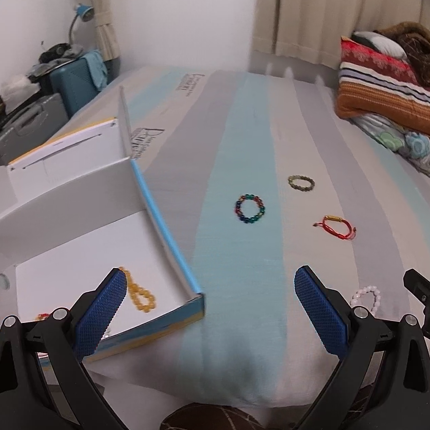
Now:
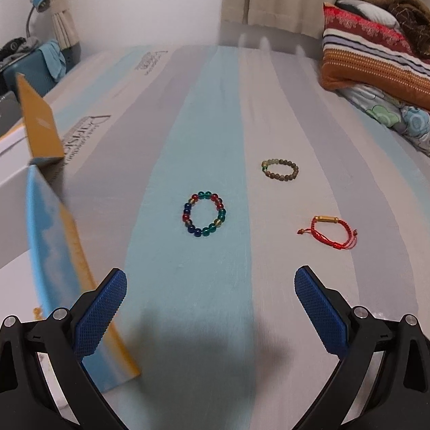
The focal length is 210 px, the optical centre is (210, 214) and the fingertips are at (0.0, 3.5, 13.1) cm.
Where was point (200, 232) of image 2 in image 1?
[248, 220]
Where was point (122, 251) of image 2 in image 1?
[193, 229]
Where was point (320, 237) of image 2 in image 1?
[329, 229]
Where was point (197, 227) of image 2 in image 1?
[246, 217]
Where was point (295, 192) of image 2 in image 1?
[312, 199]
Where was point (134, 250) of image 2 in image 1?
[202, 230]
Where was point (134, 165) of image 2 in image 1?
[194, 171]
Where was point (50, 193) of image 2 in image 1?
[146, 184]
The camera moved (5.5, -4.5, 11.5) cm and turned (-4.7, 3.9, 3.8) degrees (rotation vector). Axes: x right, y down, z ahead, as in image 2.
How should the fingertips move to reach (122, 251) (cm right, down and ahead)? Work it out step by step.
Match in image 1: (193, 229)
Lens distortion: too large to triangulate
Depth ≈ 24.1 cm
Right of the camera ≈ -10.9 cm
Down from the camera ≈ 4.6 cm
Offset = (right, down, depth) - fingertips = (-10.9, 4.6, 24.1) - (0.0, 3.5, 13.1) = (-10.9, 1.1, 11.0) cm
Would closing now pinch that exact spot? no
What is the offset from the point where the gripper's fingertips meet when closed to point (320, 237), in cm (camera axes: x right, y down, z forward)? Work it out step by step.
Match in image 1: (329, 229)
Lens distortion: large, but it mostly cancels out here
With the camera's turn undone = (329, 229) rotated by (4.7, -3.9, -3.8) degrees = (311, 204)
Disparity in y = 204 - 237 = -33 px
Pixels from centre = 204 - 214 = -10 px
Depth = (focal length * move down - pixels from centre * move ahead) / disparity = (210 * (-4.5) - (-10) * 11.5) / (-33) = (-945 - (-115)) / (-33) = -830 / (-33) = 25.2 cm
Right of the camera ≈ 14.9 cm
Down from the camera ≈ 3.2 cm
Offset = (right, down, depth) - fingertips = (14.9, 3.2, 25.2) - (0.0, 3.5, 13.1) = (14.9, -0.3, 12.1) cm
Would closing now pinch that exact spot? no
